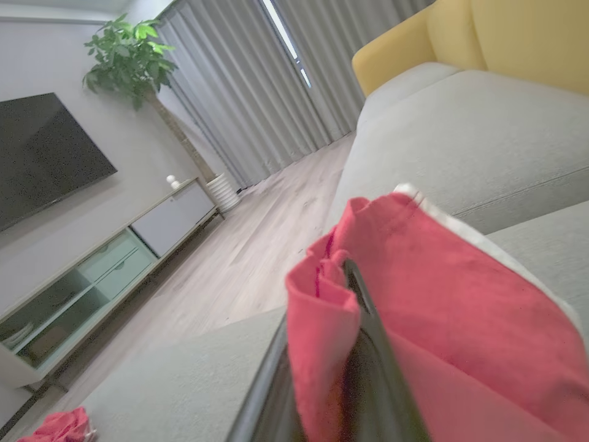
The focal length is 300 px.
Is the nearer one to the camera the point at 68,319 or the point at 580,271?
the point at 580,271

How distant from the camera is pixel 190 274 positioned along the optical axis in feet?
7.134

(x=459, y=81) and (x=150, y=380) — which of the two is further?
(x=459, y=81)

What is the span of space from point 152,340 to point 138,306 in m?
0.755

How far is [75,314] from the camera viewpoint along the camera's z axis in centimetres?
195.5

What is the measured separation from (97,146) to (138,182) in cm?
40.8

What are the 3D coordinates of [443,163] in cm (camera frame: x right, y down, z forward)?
(25.9, -10.0, 50.9)

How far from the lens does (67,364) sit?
6.662 feet

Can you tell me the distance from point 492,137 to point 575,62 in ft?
0.904

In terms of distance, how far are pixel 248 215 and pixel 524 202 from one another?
8.097ft

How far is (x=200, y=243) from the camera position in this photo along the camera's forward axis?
9.267ft

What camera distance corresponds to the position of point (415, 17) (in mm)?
2190

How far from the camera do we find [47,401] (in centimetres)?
166.7

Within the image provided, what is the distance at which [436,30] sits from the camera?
181.4 cm

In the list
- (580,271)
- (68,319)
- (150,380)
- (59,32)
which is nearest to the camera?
(580,271)

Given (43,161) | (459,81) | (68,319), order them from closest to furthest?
(459,81) → (68,319) → (43,161)

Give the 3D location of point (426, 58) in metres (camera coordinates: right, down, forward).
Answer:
(0.965, -1.191, 2.194)

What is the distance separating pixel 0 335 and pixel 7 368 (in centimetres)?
17.8

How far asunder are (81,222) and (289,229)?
5.296ft

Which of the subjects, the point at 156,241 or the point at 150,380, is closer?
the point at 150,380

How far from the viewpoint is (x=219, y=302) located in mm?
1494

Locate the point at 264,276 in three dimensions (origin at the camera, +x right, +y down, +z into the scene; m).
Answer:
(-0.140, 0.266, 1.452)

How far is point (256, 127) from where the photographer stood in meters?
3.743
